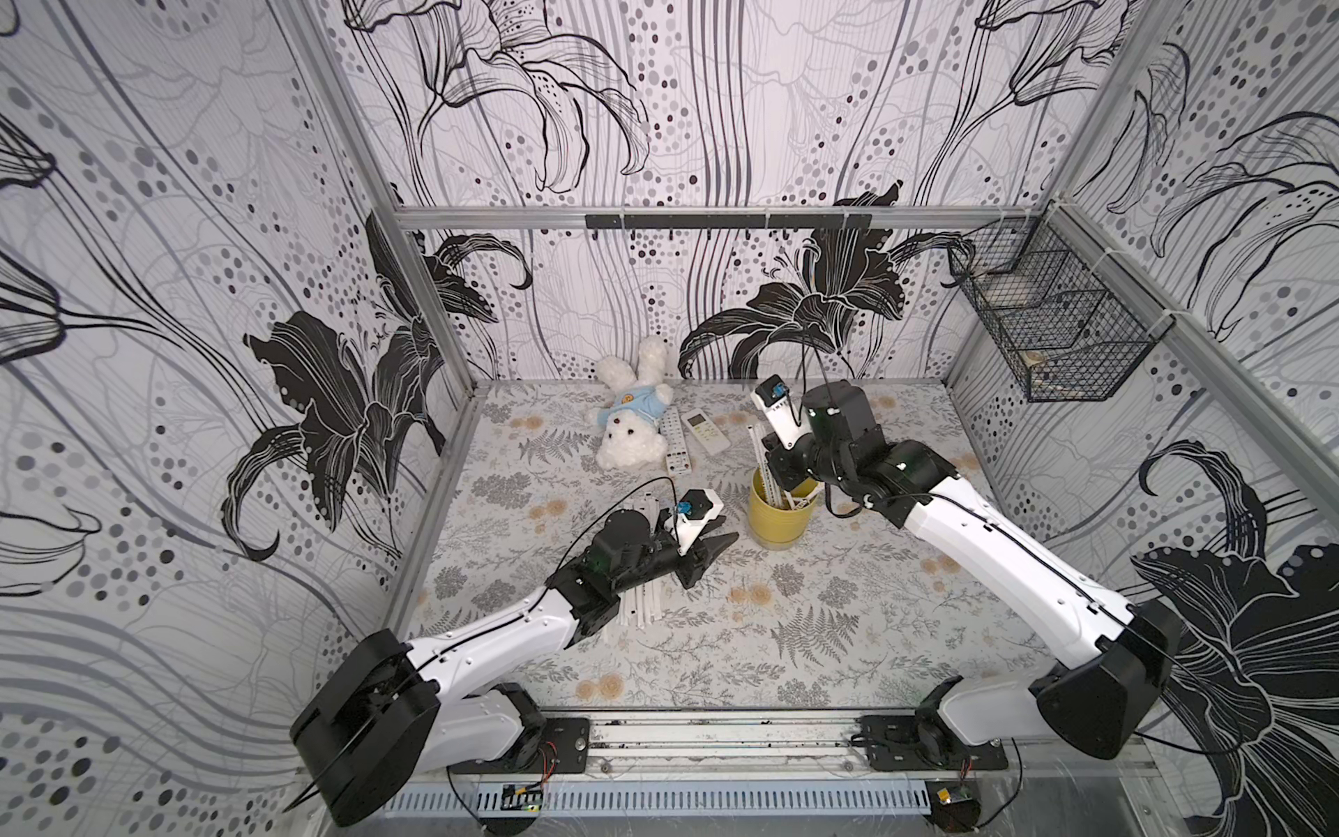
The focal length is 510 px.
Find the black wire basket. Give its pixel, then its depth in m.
(1063, 310), 0.907 m
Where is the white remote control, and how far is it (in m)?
(675, 454), 1.080 m
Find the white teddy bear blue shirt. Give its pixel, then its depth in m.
(633, 436), 1.022 m
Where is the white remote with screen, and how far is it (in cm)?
(701, 427), 113.4 cm
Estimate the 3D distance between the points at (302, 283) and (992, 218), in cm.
115.8
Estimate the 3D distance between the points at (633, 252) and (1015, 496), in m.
0.923
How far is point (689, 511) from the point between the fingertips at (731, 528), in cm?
13.8
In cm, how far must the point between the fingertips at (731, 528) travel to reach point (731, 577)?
20.4
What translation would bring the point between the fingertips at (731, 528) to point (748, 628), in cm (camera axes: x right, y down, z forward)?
3.8, 19.1, 10.5
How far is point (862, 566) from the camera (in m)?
0.937
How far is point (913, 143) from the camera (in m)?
0.864
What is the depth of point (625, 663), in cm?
83.4
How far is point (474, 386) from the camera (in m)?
1.265
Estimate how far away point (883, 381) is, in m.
1.271
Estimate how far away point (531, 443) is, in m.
1.127
